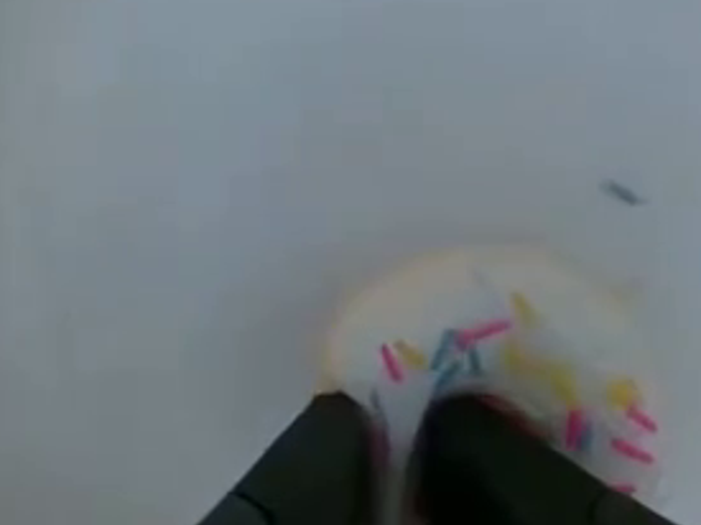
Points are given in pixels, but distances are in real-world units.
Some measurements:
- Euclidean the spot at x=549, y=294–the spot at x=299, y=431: 43 mm
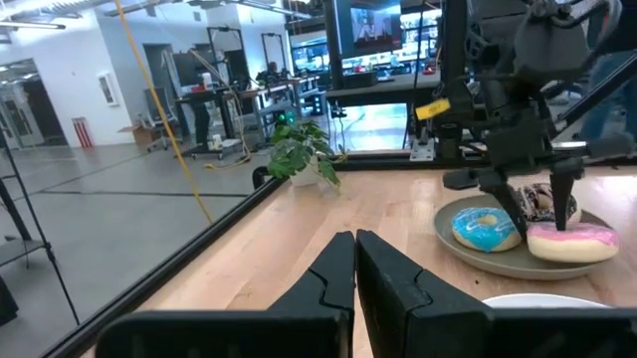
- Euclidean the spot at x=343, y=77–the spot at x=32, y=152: 6084 mm
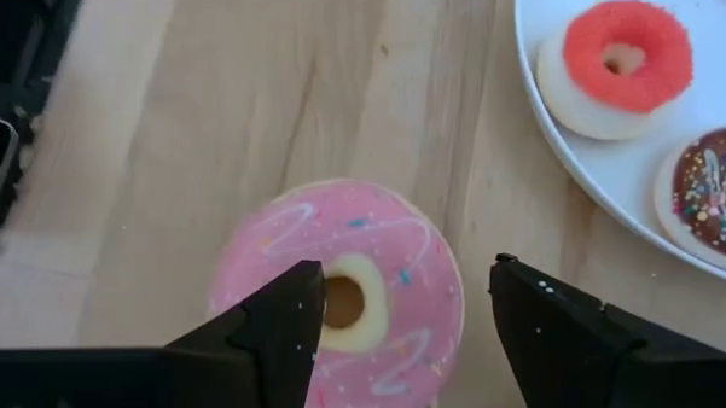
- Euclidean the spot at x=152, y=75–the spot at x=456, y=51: 126 mm
